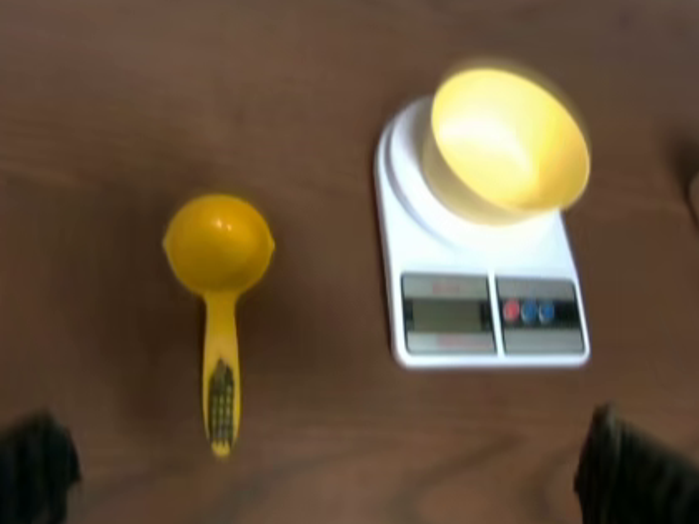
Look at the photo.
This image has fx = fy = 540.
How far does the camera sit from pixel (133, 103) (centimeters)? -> 39.0 centimeters
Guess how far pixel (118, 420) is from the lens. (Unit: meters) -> 0.301 meters
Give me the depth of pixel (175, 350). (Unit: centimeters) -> 32.6 centimeters
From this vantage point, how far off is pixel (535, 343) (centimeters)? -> 38.2 centimeters
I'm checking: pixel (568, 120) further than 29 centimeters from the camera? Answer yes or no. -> yes
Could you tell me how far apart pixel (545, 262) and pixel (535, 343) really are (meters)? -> 0.064 meters
